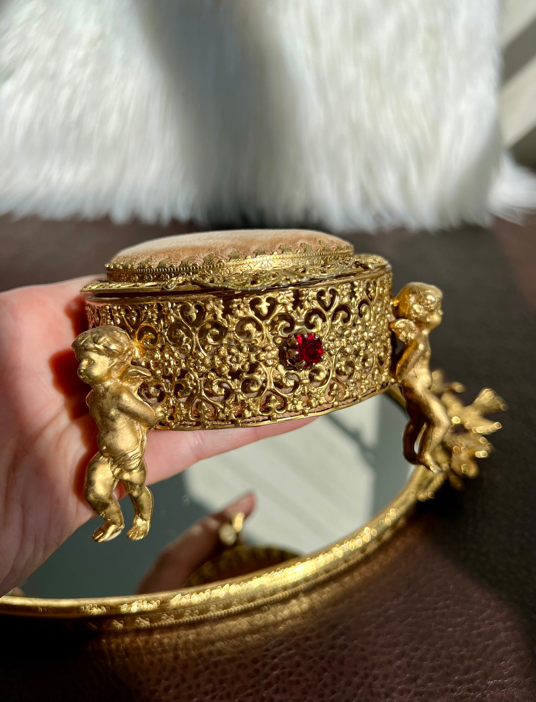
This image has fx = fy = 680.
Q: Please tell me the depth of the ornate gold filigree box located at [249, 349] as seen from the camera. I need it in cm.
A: 20.9 cm
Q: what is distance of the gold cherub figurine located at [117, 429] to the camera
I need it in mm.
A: 208 mm
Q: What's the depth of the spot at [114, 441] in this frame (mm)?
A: 208 mm
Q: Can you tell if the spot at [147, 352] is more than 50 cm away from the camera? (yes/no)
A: No
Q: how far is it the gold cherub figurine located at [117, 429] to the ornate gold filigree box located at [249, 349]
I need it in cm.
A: 4.7 cm
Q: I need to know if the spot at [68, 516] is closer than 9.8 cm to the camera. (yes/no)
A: No
